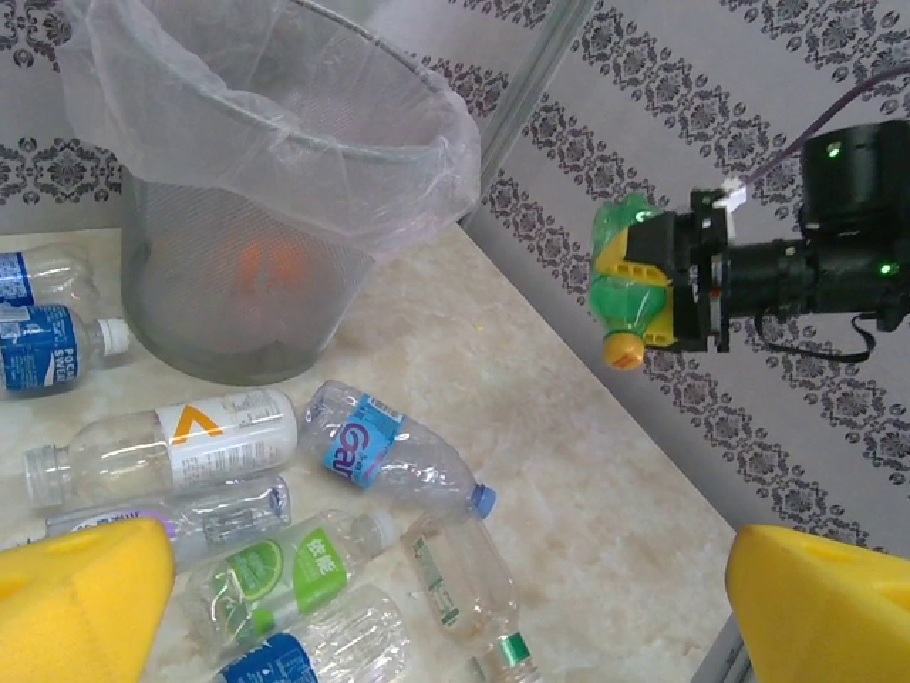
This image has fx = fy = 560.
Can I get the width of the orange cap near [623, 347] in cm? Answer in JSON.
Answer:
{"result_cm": 3.0}
